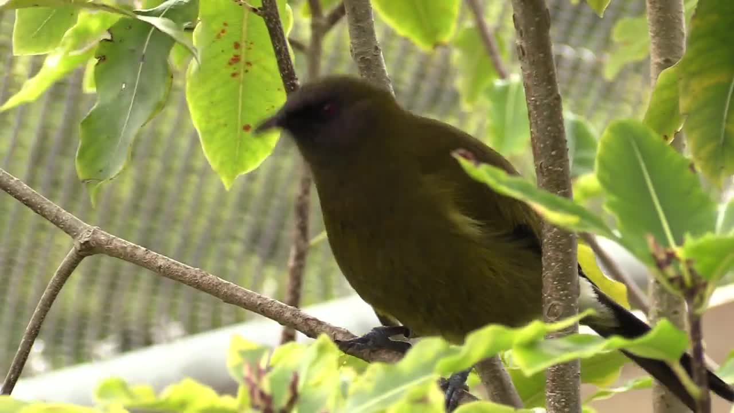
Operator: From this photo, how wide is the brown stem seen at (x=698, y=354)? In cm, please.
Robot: 0.3 cm
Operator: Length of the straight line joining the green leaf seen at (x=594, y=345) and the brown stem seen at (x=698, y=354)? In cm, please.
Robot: 2.9 cm
